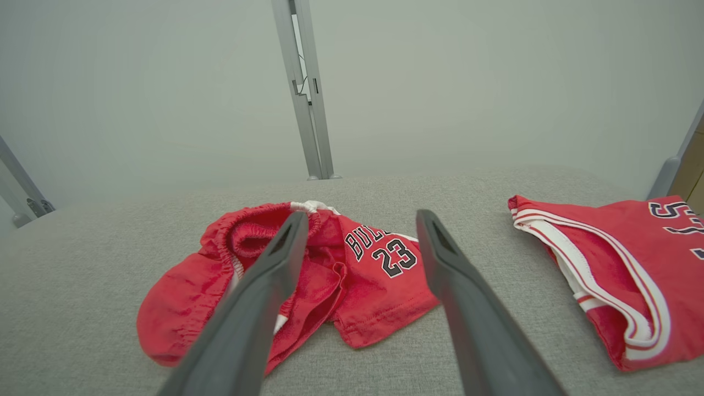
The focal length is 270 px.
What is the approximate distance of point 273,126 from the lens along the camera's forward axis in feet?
2.400

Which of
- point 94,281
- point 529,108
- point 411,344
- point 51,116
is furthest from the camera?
point 51,116

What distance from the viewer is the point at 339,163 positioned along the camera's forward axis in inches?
30.52

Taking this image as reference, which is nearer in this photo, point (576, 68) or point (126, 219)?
point (126, 219)

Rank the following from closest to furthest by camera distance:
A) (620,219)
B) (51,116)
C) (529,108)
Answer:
(620,219) → (529,108) → (51,116)

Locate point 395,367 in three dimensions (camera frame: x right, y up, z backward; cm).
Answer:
(3.3, -12.5, -19.7)

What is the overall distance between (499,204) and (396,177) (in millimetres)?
163

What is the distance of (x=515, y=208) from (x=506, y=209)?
0.032 metres

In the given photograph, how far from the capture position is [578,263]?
231 millimetres

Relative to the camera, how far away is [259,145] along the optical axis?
2.496 ft

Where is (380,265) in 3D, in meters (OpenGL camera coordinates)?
(0.027, -0.060, -0.239)

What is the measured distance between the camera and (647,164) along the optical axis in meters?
0.711

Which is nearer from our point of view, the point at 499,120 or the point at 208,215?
the point at 208,215

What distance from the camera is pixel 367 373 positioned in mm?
195

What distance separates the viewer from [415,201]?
0.378 metres

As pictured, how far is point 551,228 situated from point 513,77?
1.713 ft

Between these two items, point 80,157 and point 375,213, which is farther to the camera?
point 80,157

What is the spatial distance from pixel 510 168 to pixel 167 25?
812 mm

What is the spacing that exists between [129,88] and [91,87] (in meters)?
0.117

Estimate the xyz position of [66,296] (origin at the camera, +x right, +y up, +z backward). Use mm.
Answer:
(-315, -110, -284)

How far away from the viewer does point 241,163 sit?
79.4 cm

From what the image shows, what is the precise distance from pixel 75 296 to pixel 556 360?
1.512 ft

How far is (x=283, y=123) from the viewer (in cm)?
72.5
